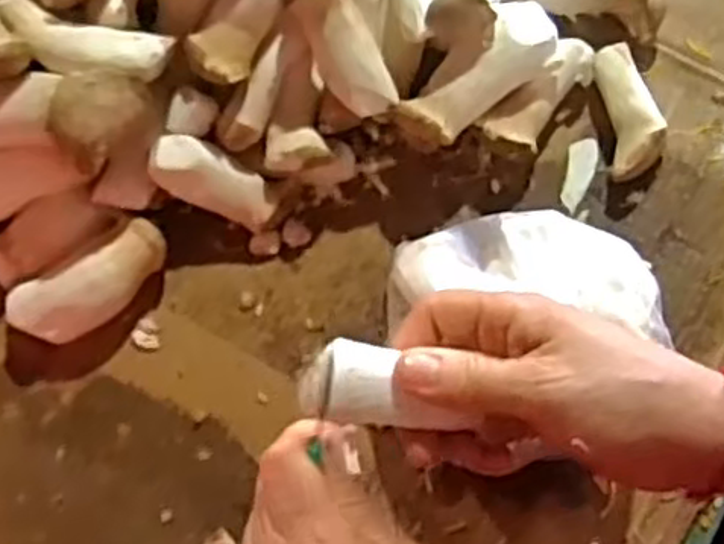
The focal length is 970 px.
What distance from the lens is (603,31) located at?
63.9 cm

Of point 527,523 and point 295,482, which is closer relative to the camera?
point 295,482

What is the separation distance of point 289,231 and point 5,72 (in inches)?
7.12

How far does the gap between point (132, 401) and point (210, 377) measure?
45 millimetres

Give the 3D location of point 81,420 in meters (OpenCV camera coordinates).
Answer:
(-0.152, 0.080, 0.609)

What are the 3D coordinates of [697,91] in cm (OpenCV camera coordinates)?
(22.5, -11.9, 60.7)

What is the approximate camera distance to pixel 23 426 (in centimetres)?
61.2

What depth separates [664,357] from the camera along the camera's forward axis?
0.350 metres

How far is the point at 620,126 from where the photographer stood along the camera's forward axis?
589 millimetres

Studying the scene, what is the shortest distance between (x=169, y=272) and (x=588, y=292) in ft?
0.882

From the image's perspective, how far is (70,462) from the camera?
1.974 ft

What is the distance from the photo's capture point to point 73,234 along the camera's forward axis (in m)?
0.611

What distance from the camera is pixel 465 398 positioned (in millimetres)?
365

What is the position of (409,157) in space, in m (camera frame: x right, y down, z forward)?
(0.034, -0.075, 0.626)

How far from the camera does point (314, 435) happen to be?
0.399 m

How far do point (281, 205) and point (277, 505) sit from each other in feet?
0.851

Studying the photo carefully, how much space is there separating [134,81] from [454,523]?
302mm

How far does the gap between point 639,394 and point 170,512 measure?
326mm

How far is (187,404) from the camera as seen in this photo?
59.9 cm
